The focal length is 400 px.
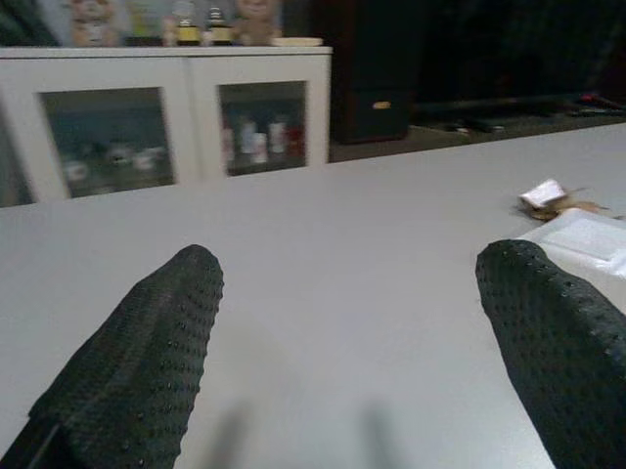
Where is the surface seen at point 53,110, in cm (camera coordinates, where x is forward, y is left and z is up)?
(82.2, 54.9, 26.4)

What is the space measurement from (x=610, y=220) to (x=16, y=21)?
1241 millimetres

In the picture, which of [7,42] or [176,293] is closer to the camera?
[176,293]

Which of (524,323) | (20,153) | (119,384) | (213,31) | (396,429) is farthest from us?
(213,31)

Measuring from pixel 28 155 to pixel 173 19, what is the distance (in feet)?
1.704

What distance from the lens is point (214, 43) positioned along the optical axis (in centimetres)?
109.8

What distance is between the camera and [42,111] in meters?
0.798

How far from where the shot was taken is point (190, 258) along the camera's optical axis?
0.292 feet

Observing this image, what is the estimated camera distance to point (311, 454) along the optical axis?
0.710ft

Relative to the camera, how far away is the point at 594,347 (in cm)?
6.1

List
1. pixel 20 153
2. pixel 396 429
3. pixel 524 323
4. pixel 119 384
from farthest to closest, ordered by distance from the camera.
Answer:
1. pixel 20 153
2. pixel 396 429
3. pixel 524 323
4. pixel 119 384

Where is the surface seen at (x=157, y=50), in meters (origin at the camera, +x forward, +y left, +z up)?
(0.841, 0.339, 0.399)

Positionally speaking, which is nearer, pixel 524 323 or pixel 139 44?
pixel 524 323

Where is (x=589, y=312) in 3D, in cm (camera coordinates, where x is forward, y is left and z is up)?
(6.5, -4.5, -1.2)

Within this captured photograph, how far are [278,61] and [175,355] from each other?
3.245 ft

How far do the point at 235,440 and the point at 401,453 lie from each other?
92mm

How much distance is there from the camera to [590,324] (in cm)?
6.4

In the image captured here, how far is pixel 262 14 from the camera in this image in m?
1.136

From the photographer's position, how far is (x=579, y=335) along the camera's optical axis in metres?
0.065

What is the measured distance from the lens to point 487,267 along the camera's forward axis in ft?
0.319

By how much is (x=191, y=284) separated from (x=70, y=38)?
117.4cm

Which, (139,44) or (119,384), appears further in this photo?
(139,44)

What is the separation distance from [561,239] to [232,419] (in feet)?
1.082
